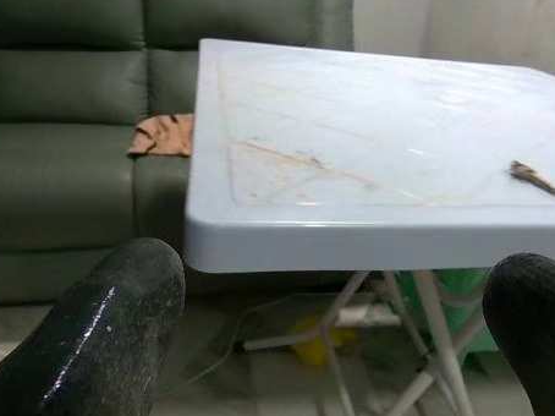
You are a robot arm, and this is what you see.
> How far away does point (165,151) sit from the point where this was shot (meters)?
1.182 meters
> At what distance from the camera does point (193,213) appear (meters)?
0.374 meters
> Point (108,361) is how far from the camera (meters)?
0.067 meters
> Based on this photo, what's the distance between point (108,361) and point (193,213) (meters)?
0.310 meters
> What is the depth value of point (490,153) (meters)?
0.547 meters
